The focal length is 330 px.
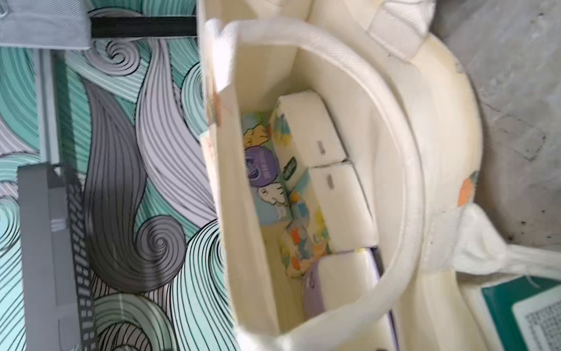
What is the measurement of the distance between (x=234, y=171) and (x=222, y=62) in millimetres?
60

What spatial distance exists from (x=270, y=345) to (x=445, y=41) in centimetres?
23.1

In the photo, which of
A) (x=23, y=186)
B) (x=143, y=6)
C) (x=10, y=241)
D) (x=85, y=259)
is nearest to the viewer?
(x=23, y=186)

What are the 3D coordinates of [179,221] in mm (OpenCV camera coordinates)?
(-196, 83, 636)

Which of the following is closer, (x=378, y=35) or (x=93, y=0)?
(x=378, y=35)

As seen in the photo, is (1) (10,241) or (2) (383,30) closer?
(2) (383,30)

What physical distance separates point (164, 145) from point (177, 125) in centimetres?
5.2

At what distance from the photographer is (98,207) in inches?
23.74

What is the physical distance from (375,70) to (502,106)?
0.282ft

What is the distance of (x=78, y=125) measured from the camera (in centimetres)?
63.8

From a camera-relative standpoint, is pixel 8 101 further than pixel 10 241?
Yes

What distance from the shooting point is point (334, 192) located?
1.127ft

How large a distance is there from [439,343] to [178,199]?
0.547 metres

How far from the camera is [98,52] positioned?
2.273ft

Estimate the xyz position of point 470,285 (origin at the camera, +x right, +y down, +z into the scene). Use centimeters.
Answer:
(9.6, 5.2, 17.3)

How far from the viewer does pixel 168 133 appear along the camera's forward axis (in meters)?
0.686

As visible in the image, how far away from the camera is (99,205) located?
605 millimetres

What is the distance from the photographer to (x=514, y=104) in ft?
0.718

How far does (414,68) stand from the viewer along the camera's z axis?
23.8 centimetres

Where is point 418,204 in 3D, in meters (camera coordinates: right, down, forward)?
(0.091, 0.018, 0.226)

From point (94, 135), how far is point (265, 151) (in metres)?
0.427

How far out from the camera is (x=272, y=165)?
39.3 cm

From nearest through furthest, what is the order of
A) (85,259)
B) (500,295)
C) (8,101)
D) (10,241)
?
1. (500,295)
2. (85,259)
3. (10,241)
4. (8,101)
